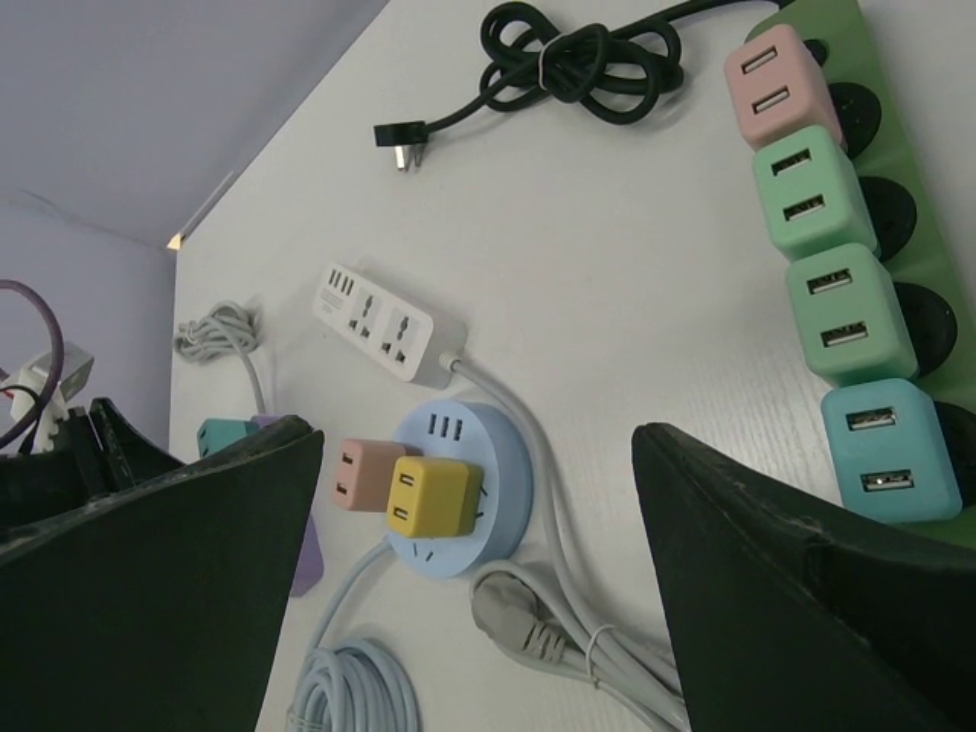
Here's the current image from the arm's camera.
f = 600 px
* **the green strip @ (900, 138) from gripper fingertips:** 21cm
